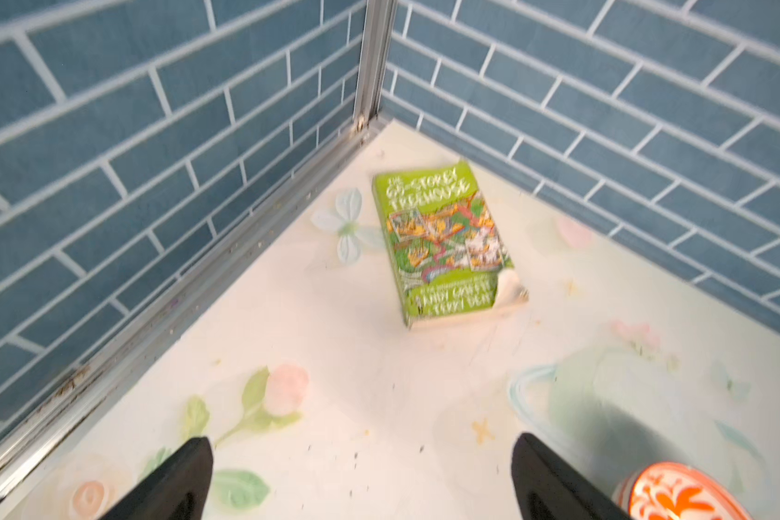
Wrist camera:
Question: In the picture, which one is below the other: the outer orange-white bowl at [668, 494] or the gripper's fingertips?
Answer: the outer orange-white bowl at [668, 494]

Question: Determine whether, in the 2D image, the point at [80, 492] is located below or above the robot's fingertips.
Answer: below

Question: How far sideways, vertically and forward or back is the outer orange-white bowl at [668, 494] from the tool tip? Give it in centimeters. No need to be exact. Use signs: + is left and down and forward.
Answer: -26, 19, 9

